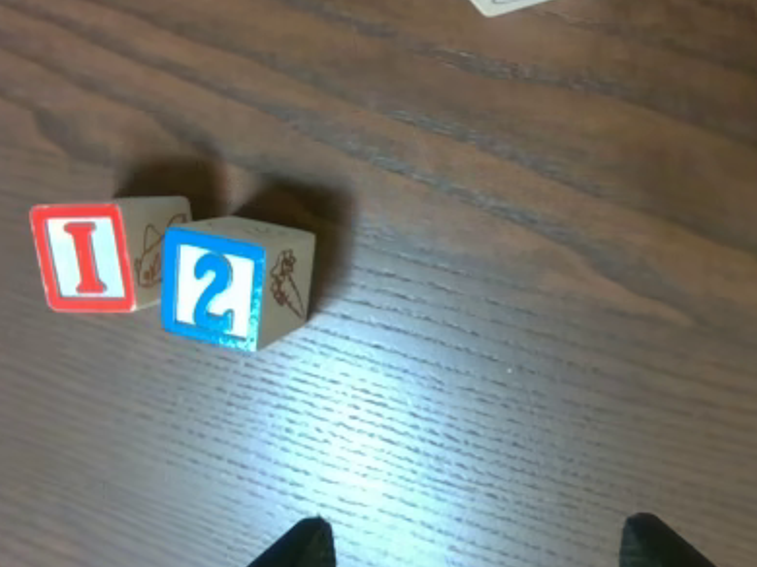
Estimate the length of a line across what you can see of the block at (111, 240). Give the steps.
Real size: about 3.0 cm
Endpoints: (110, 203), (115, 311)
Size in pixels = sqrt((115 - 110)^2 + (311 - 203)^2) = 108 px
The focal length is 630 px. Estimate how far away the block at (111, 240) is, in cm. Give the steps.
Distance from the camera = focal length * real size / size in pixels = 630 * 3.0 / 108 = 17.5 cm
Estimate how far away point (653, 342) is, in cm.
17.6
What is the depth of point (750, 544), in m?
0.185
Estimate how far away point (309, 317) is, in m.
0.197
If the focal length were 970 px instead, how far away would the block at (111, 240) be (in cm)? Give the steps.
Distance from the camera = focal length * real size / size in pixels = 970 * 3.0 / 108 = 26.9 cm
